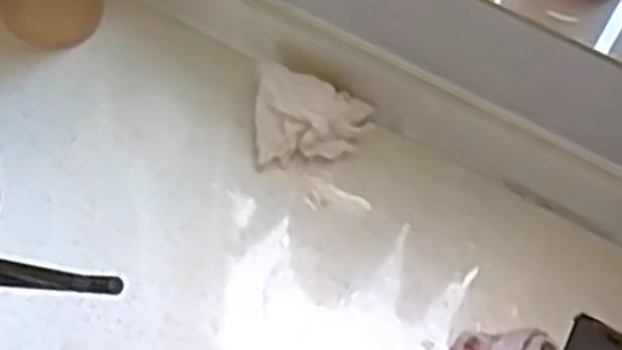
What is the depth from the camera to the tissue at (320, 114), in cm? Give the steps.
Edges: (254, 113), (373, 113)
Physical size across the view ~ 8.2 cm
Size in the image = 373 - 254 = 119 px
Focal length ~ 980 px
Distance = focal length * physical size / size in the image = 980 * 8.2 / 119 = 67.5 cm
